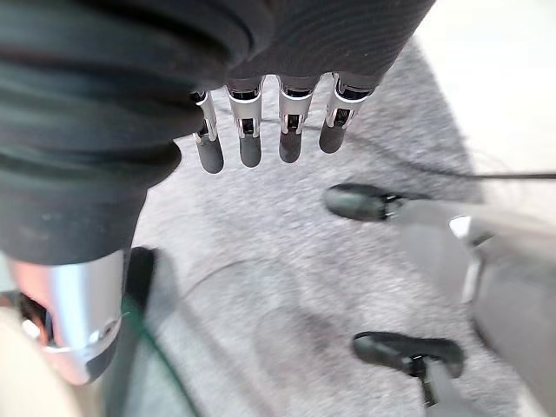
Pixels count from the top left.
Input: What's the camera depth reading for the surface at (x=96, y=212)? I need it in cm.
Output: 4.5
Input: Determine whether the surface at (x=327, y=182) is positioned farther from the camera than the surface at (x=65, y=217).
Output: Yes.
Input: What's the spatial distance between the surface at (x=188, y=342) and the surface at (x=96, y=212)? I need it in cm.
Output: 74.2
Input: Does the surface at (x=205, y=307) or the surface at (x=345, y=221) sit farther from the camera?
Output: surface at (x=205, y=307)
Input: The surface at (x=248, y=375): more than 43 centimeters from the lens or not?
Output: Yes.
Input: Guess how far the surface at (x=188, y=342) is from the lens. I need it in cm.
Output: 69.9
